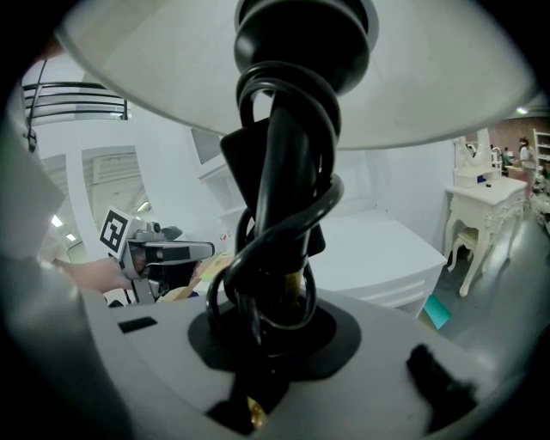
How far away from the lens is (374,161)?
1.944ft

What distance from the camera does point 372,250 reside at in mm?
421

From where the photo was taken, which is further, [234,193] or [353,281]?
[234,193]

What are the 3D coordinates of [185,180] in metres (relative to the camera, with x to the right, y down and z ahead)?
(-0.833, -0.357, 1.005)

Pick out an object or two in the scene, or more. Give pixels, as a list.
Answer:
- black stem (279,198)

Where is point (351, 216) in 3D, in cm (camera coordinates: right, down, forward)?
(46.5, -1.5, 74.5)

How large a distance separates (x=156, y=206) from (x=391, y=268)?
6.455 ft

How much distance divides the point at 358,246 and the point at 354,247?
2.1 cm

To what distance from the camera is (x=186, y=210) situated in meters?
1.11

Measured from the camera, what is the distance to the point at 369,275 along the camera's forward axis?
1.073ft

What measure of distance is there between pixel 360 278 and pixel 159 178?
176.0 centimetres

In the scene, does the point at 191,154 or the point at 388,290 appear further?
the point at 191,154

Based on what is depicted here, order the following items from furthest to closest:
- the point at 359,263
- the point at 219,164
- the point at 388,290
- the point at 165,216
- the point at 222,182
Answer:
the point at 165,216, the point at 222,182, the point at 219,164, the point at 359,263, the point at 388,290

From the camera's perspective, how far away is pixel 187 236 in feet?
3.97

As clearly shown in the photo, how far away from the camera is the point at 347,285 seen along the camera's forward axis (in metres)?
0.33

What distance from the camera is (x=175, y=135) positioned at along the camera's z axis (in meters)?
0.88

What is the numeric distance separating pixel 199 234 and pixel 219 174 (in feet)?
2.36

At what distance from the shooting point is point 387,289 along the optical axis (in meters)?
0.29
